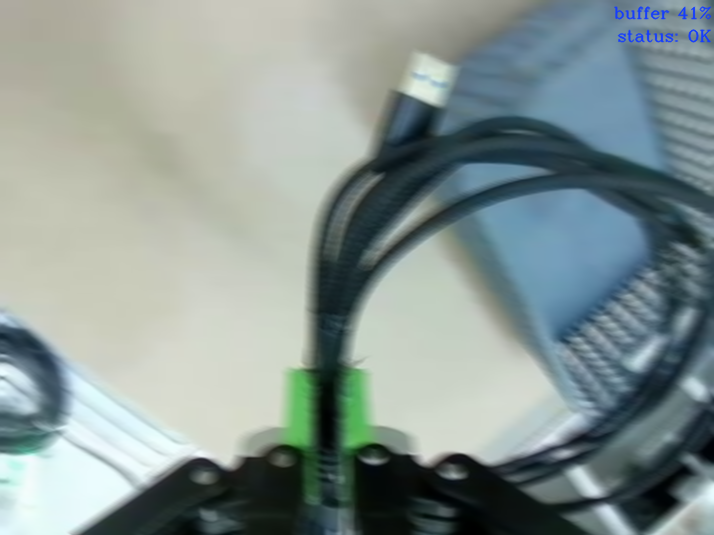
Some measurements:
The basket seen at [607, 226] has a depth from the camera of 16.5 inches.
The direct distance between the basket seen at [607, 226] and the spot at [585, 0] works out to 8.4 inches.
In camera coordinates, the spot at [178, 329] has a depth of 13.8 inches.
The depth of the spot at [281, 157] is 12.5 inches.
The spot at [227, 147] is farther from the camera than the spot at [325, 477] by 6.5 inches.
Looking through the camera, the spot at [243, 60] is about 11.1 inches away.
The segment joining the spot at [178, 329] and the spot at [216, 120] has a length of 6.0 inches.
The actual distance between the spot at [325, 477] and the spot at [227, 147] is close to 8.8 inches.
